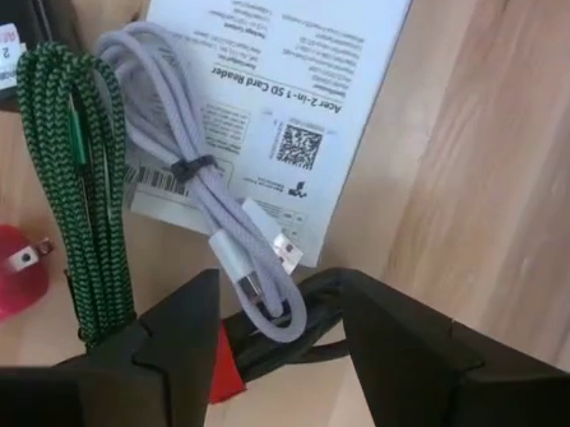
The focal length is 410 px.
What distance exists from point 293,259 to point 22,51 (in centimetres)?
11.4

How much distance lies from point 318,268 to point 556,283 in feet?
0.311

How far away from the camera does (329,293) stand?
0.505 ft

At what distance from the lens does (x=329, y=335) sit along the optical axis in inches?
6.82

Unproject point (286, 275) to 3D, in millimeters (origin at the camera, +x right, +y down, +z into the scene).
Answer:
(0, 19, 126)

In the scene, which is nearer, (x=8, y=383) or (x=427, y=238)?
(x=8, y=383)

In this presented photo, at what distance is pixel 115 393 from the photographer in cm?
3.9

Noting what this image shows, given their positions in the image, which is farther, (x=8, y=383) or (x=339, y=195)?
(x=339, y=195)

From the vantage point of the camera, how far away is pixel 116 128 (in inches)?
5.25

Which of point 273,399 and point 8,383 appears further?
point 273,399

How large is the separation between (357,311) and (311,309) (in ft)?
0.185

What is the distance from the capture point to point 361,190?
169 millimetres

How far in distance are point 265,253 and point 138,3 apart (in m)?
0.111

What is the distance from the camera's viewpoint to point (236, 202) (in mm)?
137

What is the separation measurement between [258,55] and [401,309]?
0.331 feet

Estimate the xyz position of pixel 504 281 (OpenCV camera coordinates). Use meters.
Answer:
(0.088, 0.027, 0.176)

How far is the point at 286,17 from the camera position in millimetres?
143

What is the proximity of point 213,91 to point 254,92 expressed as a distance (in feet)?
0.048

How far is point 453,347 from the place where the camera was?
69 millimetres

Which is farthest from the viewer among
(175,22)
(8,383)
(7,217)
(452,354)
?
(7,217)

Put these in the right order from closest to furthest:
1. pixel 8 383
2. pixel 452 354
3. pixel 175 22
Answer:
pixel 8 383
pixel 452 354
pixel 175 22

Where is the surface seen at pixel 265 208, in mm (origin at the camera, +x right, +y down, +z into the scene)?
(-7, -2, 152)

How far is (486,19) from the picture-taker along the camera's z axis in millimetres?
161
